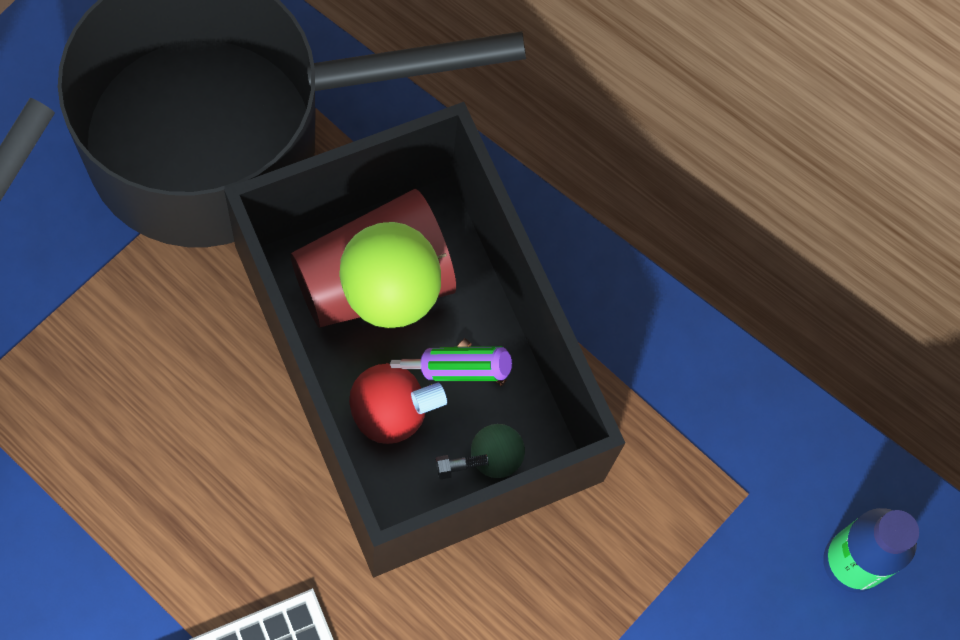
please estimate depth for the bolt @ <458, 464>
=> 129 centimeters
How far back from the lens is the surface at <699, 42>?
=> 136 centimeters
What's the camera-distance offset of the pot @ <211, 102> beyond the surface at <395, 258>?
=> 20 centimeters
